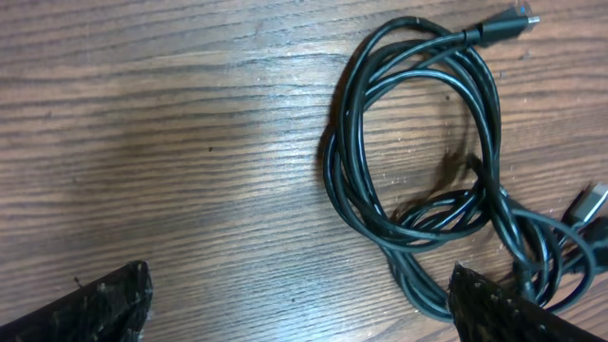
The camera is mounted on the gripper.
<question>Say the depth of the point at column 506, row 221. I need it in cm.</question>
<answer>14.3 cm</answer>
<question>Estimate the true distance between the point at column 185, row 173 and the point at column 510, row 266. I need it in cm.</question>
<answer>20.9 cm</answer>
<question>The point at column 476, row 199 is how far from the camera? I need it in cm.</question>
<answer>15.5 cm</answer>
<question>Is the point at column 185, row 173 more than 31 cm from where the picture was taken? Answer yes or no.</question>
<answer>no</answer>
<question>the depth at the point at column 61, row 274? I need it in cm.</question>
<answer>14.3 cm</answer>
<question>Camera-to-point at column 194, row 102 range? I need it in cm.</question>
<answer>14.5 cm</answer>
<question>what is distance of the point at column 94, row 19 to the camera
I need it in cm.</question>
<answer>13.2 cm</answer>
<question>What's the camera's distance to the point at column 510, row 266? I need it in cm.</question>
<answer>20.1 cm</answer>
